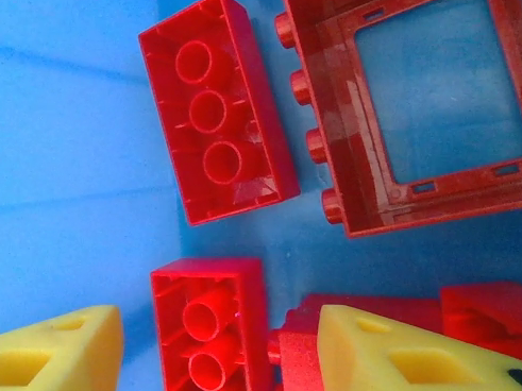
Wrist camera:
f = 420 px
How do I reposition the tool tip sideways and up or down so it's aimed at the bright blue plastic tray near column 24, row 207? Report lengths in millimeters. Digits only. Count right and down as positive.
-48, -20
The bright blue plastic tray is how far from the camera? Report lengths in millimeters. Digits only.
102
